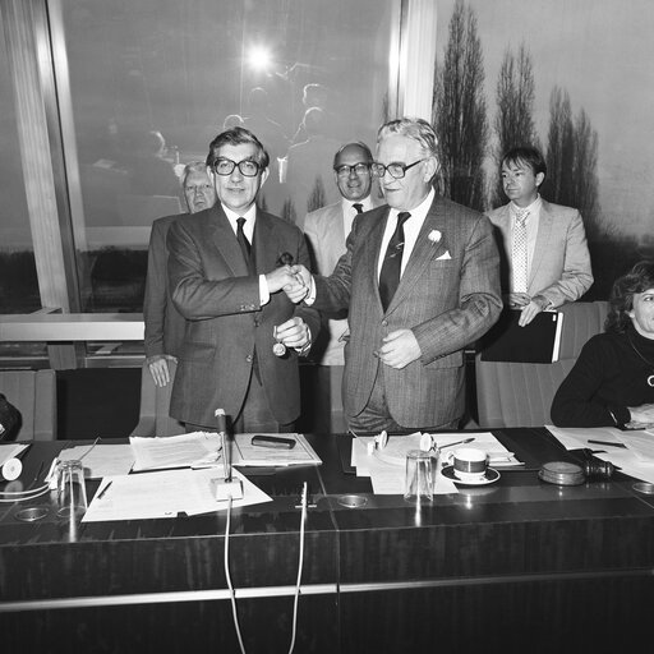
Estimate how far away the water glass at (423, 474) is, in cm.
165.5
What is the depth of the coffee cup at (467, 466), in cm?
173.6
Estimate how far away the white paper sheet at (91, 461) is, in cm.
188.2
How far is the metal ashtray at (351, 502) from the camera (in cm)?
162.5
